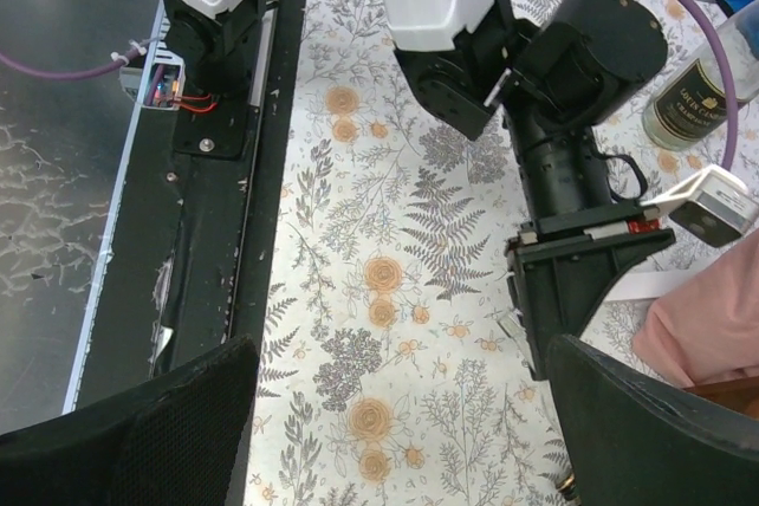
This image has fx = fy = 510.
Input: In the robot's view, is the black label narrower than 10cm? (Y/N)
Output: Y.
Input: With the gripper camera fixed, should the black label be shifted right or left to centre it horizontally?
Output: Left.
